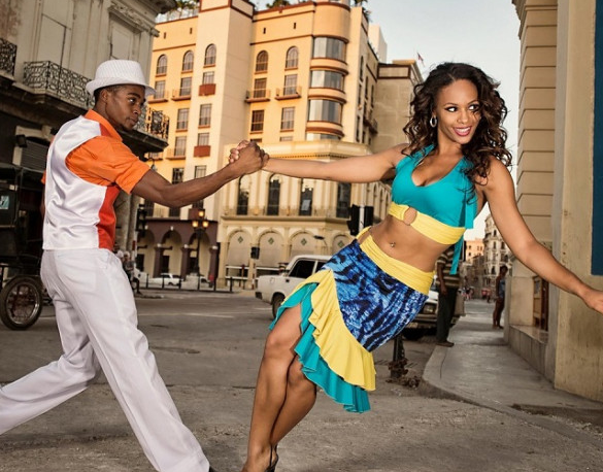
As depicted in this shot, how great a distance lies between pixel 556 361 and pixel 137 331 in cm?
476

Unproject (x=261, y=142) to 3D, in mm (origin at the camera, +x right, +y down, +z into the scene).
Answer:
(-3107, -7167, 49758)

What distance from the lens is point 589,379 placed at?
19.9 feet

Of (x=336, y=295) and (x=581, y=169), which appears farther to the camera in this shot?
(x=581, y=169)

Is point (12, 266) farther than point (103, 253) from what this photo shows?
Yes

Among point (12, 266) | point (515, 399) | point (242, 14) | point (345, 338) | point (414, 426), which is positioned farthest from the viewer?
point (242, 14)

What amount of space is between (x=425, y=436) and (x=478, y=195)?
1.86 metres

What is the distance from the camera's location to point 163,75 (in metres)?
52.5

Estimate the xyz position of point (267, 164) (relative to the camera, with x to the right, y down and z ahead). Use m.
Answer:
(-0.17, -0.36, 3.26)

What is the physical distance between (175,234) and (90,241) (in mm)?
49343

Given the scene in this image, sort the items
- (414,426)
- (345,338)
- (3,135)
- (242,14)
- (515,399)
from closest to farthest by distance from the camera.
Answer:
1. (345,338)
2. (414,426)
3. (515,399)
4. (3,135)
5. (242,14)

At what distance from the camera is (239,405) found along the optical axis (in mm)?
4768

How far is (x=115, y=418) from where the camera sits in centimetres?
396

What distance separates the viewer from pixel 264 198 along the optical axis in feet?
155

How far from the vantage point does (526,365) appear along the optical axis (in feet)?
28.0

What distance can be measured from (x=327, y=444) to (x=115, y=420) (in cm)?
130

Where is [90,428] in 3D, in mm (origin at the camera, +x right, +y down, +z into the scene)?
(-1218, 1108, 3687)

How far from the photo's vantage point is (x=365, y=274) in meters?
2.78

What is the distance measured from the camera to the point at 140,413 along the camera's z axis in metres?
2.64

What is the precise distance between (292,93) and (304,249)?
12311mm

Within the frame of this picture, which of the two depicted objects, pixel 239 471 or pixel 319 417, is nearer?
pixel 239 471

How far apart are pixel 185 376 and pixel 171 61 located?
4902cm

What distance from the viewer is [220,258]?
158ft
